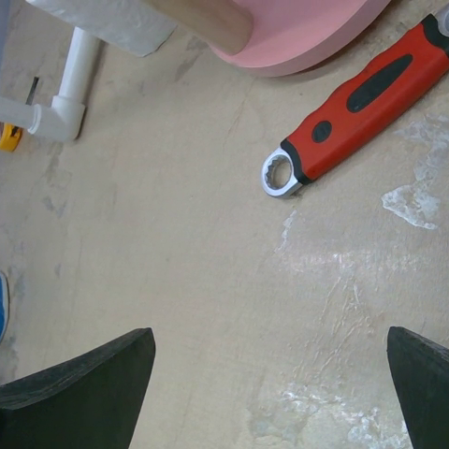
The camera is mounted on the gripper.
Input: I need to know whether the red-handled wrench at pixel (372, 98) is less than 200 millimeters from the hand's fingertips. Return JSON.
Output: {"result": true}
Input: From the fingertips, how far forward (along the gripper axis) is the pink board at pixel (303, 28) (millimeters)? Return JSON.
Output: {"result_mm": 169}
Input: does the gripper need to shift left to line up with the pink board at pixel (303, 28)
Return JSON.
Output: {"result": false}
